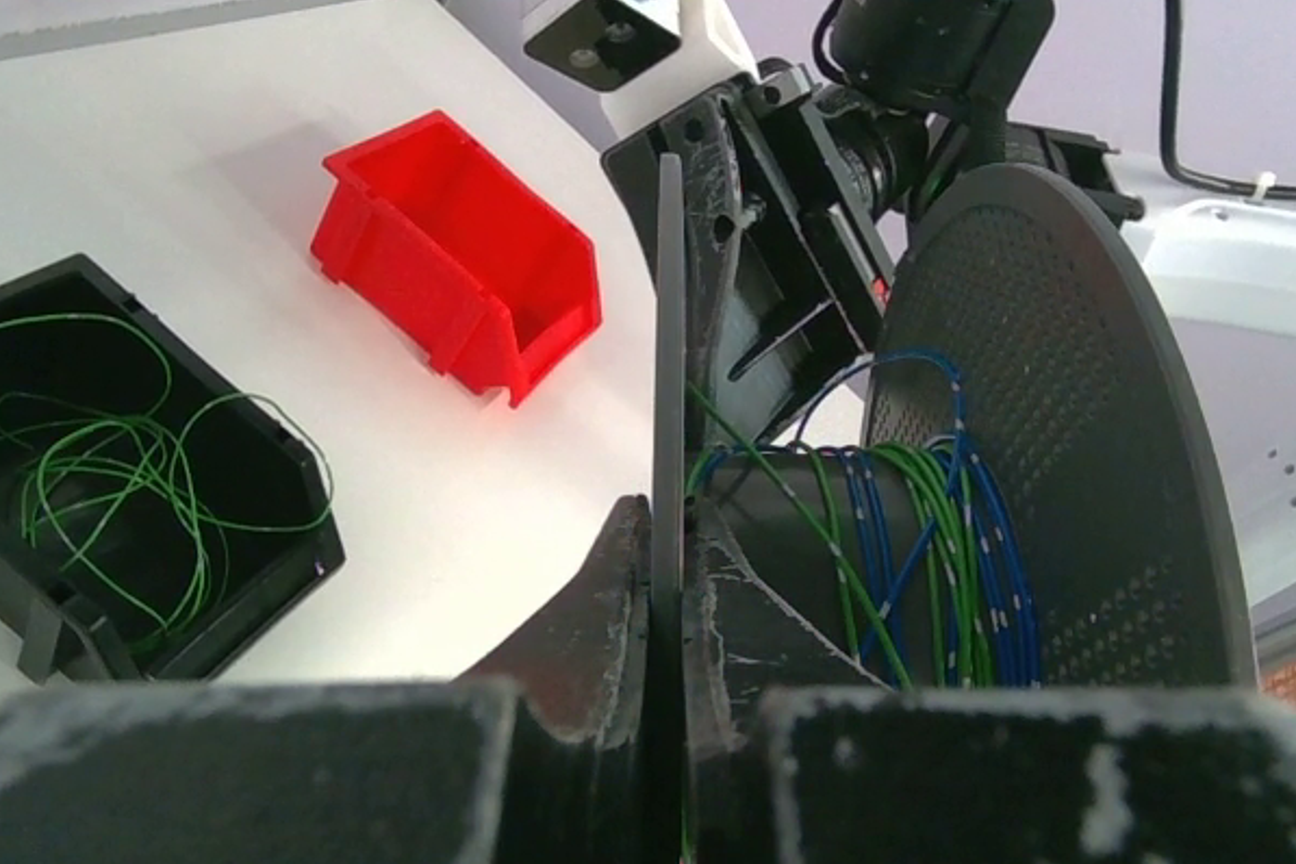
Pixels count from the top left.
Left/right direction to push the red container at (480, 305) to the black perforated spool at (1023, 294): right.
Pushing the black perforated spool at (1023, 294) to the red container at (480, 305) moves it, in depth from the camera, farther
